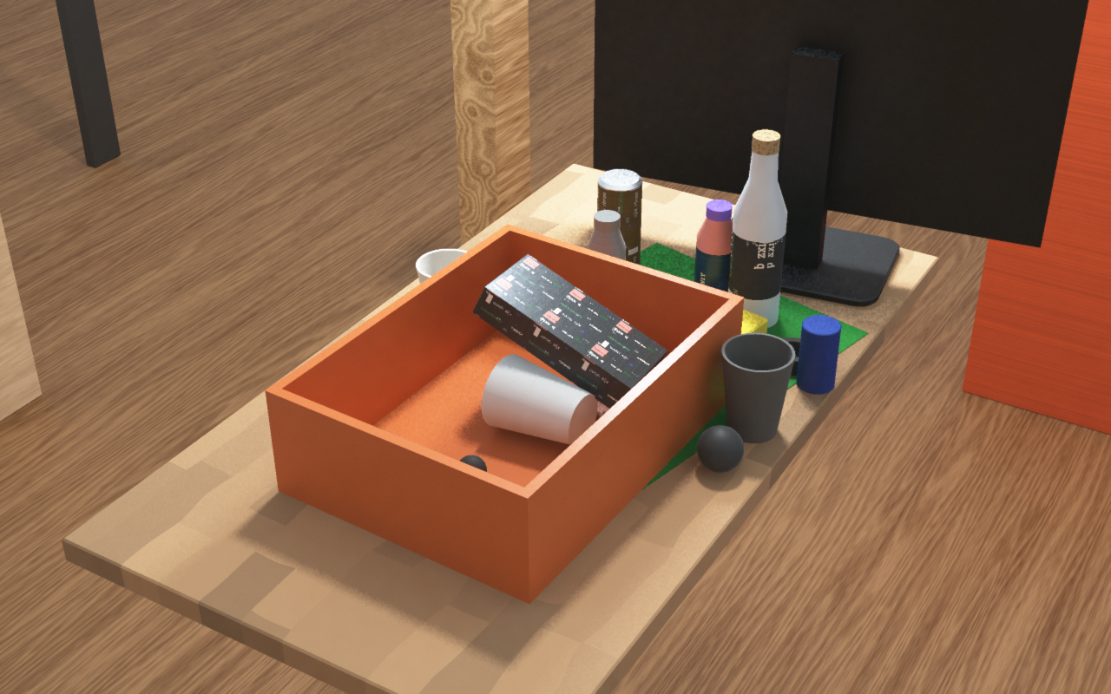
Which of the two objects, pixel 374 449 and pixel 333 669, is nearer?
pixel 333 669

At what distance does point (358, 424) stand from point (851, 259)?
749 millimetres

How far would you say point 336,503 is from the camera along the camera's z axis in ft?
4.679

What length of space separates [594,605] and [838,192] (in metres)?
0.688

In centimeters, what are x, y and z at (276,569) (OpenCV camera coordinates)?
(-25.8, 20.5, 137.4)

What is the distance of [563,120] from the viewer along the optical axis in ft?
14.544

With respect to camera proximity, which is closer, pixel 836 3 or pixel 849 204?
pixel 836 3

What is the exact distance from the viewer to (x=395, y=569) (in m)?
1.374

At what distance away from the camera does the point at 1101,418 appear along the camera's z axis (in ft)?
10.074

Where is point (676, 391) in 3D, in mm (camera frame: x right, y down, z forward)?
(120, 44, 1471)

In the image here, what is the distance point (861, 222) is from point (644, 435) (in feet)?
8.447

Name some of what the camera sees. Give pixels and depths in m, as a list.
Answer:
- cup [756,389]: 1.488 m
- bottle [759,232]: 1.653 m

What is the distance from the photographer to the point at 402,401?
1.592 m

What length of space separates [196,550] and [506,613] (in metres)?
0.306

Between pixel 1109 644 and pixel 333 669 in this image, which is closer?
pixel 333 669

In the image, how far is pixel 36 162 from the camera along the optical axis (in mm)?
4201

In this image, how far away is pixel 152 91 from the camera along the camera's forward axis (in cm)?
462.9

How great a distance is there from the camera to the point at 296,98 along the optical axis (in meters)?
4.578
